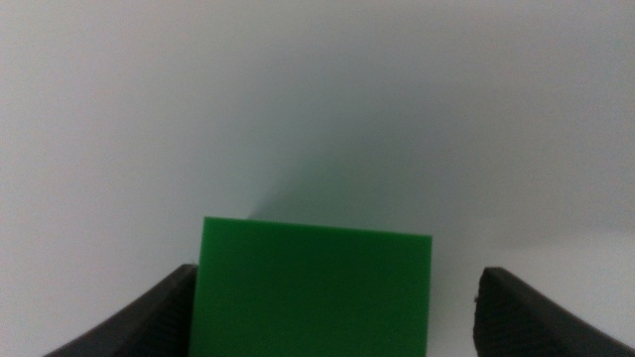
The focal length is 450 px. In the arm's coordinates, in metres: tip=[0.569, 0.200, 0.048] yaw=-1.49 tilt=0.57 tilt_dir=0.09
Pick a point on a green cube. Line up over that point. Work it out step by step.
Green cube: pixel (317, 288)
Spot straight below the gripper: (338, 301)
Error right in the image ≈ -0.006 m
Error up in the image ≈ 0.003 m
Image right, in the arm's axes = (cos(yaw), sin(yaw)) = (cos(-1.49), sin(-1.49)) = (0.081, -0.997)
Image up, in the arm's axes = (-sin(yaw), cos(yaw)) = (0.997, 0.081)
Move = error right * image right + error up * image up = -0.006 * (0.081, -0.997) + 0.003 * (0.997, 0.081) = (0.003, 0.006) m
New position = tip + move = (0.569, 0.200) + (0.003, 0.006) = (0.572, 0.206) m
Length of the move = sqrt(0.003^2 + 0.006^2) = 0.007 m
Lined up before the move (within 0.02 m)? 0.007 < 0.02, so yes
